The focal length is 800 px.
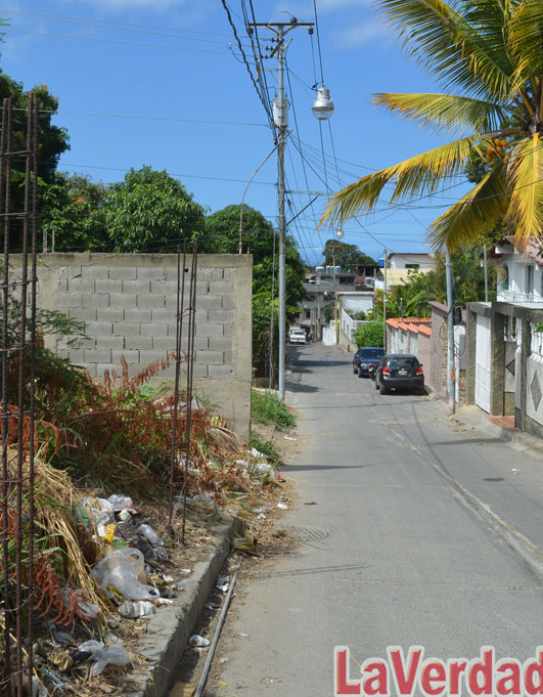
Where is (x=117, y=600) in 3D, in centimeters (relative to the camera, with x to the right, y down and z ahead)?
(-105, 170, 544)

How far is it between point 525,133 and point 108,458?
10.2m

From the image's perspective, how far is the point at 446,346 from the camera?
3443cm

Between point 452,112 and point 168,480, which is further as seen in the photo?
point 452,112

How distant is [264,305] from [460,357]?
29.6ft

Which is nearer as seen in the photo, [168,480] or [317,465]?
[168,480]

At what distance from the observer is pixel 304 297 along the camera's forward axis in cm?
5080

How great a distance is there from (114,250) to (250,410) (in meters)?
18.0

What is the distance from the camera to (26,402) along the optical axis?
310 inches

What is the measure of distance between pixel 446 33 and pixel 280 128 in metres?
11.4

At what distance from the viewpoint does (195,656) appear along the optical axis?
5.47 metres

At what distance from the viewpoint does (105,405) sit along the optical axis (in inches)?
341

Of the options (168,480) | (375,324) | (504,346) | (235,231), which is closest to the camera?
(168,480)

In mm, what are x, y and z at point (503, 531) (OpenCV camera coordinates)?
(2592, 2044, 9012)

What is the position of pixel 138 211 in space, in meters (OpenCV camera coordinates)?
(-4.85, -5.00, 29.25)

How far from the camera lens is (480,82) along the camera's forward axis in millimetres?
14589

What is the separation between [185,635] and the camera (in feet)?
18.1

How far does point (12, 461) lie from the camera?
541cm

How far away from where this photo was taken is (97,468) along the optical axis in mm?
7915

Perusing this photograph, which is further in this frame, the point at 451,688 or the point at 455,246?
the point at 455,246

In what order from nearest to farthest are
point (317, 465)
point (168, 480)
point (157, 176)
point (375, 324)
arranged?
1. point (168, 480)
2. point (317, 465)
3. point (157, 176)
4. point (375, 324)

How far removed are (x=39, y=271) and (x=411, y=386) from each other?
76.4ft

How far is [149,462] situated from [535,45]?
9.42 metres
